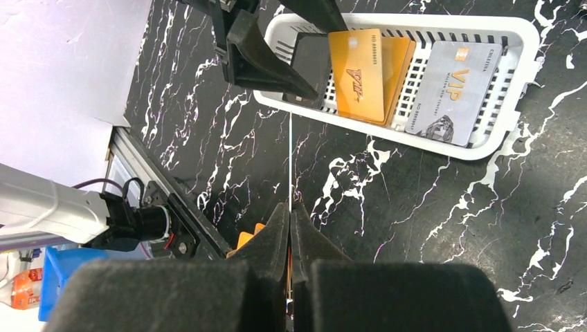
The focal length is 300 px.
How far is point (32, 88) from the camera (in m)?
0.581
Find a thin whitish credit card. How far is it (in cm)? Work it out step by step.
Location: (461, 66)
Opposite edges: (422, 78), (483, 98)
Apparent span = √((483 - 422)² + (98 - 78)²) = 64 px
Physical span ≈ 5.5 cm
Depth = focal length × physical span / apparent span = 300 × 5.5 / 64 = 25.8 cm
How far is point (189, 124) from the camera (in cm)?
54.0
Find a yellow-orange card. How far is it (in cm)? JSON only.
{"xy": [355, 45], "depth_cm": 28.1}
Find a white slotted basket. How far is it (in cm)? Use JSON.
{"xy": [510, 31], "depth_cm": 21.5}
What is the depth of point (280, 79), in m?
0.254
